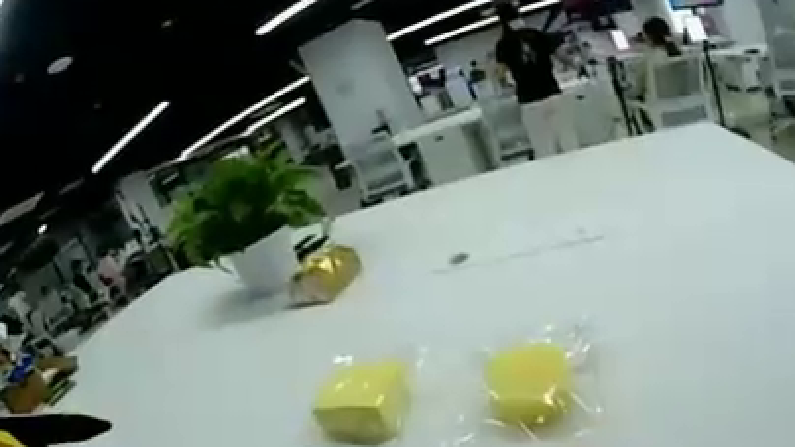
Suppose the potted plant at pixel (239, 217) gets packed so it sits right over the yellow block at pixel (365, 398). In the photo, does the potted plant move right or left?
Right

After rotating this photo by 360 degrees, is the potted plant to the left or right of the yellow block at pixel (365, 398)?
Left

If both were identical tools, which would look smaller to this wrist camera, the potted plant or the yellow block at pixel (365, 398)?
The potted plant

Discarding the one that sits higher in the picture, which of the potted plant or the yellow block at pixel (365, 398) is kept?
The yellow block

